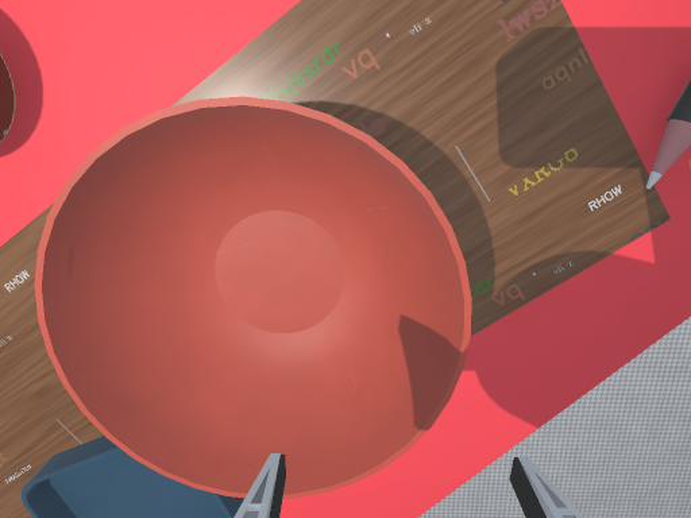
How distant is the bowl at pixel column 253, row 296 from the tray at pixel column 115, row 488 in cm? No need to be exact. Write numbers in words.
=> Eighteen centimetres
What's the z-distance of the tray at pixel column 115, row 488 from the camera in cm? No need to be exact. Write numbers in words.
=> Thirty-one centimetres
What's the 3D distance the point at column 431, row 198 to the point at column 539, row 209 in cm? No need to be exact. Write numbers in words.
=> Eleven centimetres
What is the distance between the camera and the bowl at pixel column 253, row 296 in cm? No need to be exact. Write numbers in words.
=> Twenty-six centimetres
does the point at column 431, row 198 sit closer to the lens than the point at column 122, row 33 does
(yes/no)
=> Yes
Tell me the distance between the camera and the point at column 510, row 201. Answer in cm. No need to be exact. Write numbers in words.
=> Twenty-four centimetres
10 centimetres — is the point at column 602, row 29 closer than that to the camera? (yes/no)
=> No
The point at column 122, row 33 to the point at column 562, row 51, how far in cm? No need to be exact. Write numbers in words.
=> Twenty-two centimetres
